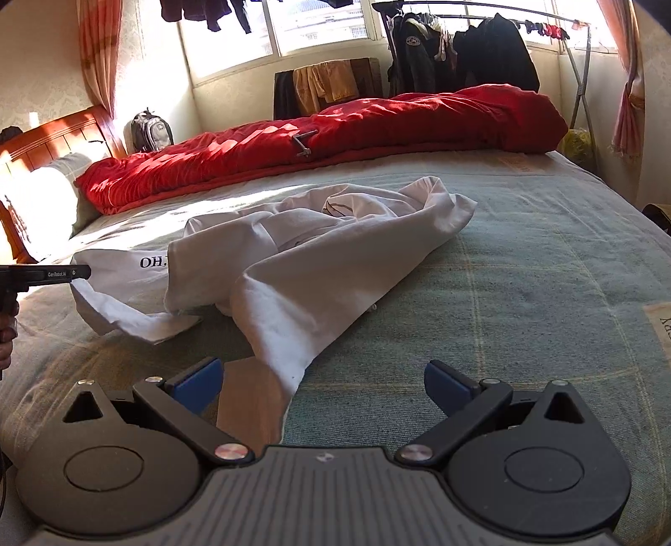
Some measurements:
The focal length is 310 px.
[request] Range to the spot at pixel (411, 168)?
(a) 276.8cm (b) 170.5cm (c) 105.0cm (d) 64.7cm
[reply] (d) 64.7cm
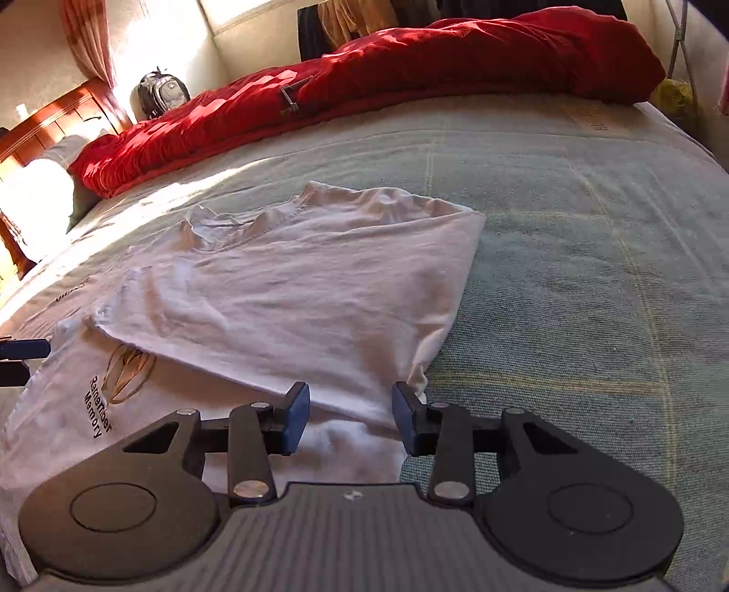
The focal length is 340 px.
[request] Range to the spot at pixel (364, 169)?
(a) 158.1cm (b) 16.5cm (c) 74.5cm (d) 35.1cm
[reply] (d) 35.1cm
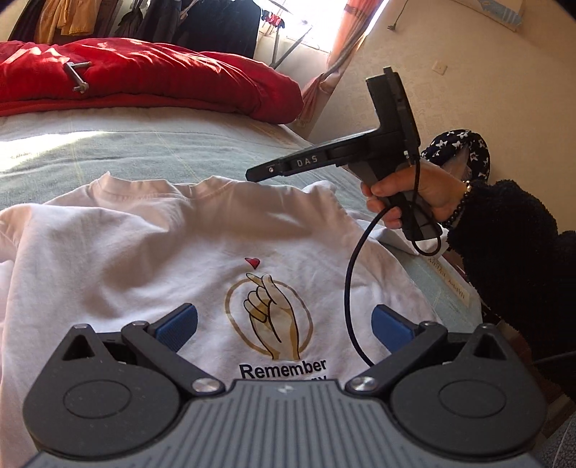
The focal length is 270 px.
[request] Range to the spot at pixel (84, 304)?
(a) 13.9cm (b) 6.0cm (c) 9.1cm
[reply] (a) 13.9cm
